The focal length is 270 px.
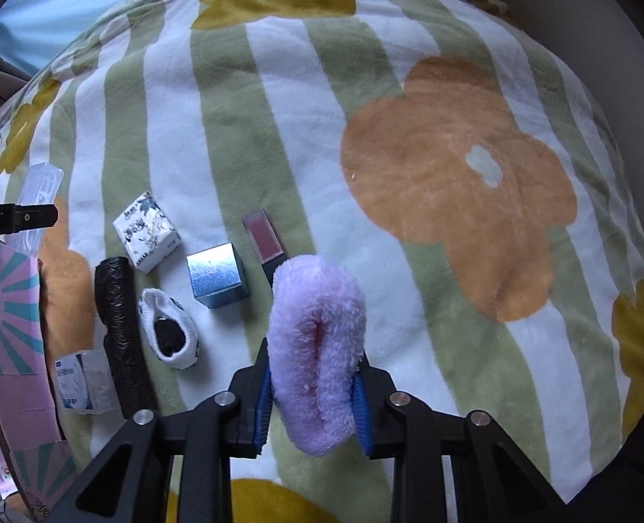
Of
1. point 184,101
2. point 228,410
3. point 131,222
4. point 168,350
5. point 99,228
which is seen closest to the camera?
point 228,410

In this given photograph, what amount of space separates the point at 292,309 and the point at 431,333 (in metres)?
0.152

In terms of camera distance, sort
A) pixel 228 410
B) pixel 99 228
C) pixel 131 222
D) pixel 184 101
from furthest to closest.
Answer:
1. pixel 184 101
2. pixel 99 228
3. pixel 131 222
4. pixel 228 410

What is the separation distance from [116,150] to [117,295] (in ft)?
0.627

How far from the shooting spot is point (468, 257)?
0.209 m

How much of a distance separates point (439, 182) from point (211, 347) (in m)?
0.248

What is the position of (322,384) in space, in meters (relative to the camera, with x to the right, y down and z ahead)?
(0.000, 0.042, 0.087)

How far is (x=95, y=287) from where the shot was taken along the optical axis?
19.8cm

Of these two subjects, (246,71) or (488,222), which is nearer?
(488,222)

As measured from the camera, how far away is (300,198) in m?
0.236

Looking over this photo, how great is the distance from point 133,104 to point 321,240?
0.314 meters

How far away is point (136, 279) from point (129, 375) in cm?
9.3

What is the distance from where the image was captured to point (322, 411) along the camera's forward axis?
0.291ft

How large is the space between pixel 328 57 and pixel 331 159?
0.470 feet

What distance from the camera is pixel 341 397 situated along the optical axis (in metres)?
0.088

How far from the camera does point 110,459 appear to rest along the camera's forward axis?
3.8cm

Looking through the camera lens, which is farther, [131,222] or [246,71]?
[246,71]

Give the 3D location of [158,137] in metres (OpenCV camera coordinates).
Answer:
(-0.185, -0.146, 0.246)

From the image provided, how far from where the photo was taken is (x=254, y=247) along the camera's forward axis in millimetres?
227

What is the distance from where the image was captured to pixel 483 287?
0.200m

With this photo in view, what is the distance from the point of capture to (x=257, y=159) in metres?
0.244

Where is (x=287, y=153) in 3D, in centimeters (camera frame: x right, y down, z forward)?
(-3.2, -10.5, 24.6)

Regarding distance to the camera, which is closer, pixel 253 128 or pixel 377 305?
pixel 377 305
